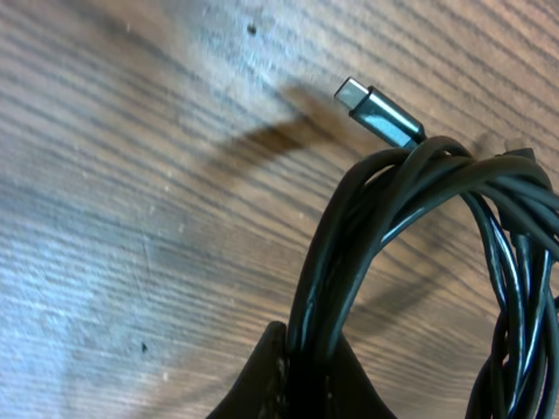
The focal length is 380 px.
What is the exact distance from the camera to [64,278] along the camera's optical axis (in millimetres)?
144

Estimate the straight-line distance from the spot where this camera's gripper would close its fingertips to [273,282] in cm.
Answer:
7.5

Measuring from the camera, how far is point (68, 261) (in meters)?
0.14

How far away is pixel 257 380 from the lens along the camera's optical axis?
0.07 metres

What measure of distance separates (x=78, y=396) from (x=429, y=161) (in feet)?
0.54

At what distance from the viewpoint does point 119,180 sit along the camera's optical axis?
0.14 m

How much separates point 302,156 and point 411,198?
0.07 m

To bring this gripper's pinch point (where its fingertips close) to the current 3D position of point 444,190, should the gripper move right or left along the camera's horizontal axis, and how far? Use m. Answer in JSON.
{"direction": "right", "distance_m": 0.033}

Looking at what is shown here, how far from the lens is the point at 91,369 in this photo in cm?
15.9

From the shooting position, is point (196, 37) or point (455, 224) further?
point (455, 224)

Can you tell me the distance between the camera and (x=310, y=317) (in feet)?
0.26

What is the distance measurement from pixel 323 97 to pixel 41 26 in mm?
94

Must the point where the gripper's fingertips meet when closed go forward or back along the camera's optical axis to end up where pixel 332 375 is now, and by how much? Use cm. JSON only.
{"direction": "back", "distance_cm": 2.7}

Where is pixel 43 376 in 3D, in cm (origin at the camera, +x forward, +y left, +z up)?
(15.4, 9.2, -6.5)

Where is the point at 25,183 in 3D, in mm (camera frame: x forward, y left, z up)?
(130, 83, 9)

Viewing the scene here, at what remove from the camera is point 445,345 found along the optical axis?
217mm

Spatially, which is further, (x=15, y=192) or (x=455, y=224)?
(x=455, y=224)

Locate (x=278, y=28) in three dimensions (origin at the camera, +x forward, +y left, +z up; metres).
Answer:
(0.135, 0.000, 0.065)

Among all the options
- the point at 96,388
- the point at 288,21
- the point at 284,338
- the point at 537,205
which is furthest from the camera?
the point at 96,388

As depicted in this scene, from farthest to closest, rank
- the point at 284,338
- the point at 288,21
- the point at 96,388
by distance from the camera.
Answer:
the point at 96,388
the point at 288,21
the point at 284,338

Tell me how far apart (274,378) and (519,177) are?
9.0 cm

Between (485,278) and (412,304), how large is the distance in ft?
0.16

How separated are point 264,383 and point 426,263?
15.0 cm

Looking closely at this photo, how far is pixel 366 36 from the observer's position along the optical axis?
0.474ft

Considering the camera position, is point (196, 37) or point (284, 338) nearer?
point (284, 338)

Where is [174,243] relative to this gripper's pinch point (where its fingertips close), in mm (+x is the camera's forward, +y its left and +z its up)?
(56, 47, 21)

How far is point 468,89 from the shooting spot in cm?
16.5
